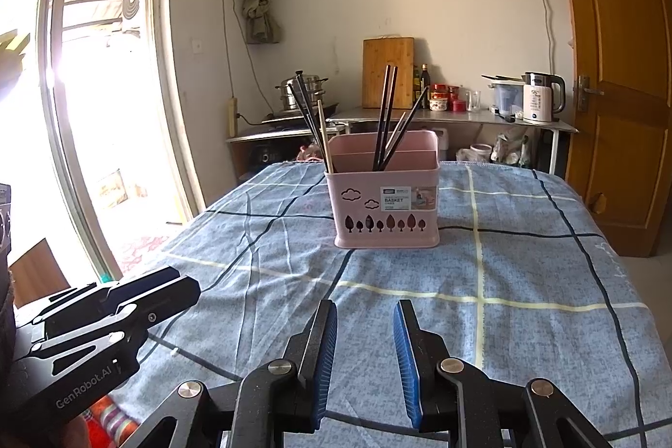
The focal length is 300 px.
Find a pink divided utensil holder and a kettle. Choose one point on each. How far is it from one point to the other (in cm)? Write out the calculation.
Pink divided utensil holder: at (379, 209), depth ≈ 38.9 cm
Kettle: at (541, 109), depth ≈ 105.9 cm
Difference in the image plane ≈ 92.1 cm
Depth difference = 105.9 - 38.9 = 67.0 cm
Straight-line distance = √(difference in the image plane² + depth difference²) = √(92.1² + 67.0²) = 113.9 cm
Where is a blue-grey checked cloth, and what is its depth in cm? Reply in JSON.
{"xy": [525, 290], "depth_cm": 29.6}
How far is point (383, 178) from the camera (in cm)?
36.3
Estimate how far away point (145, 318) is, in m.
0.120
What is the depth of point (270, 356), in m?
0.262
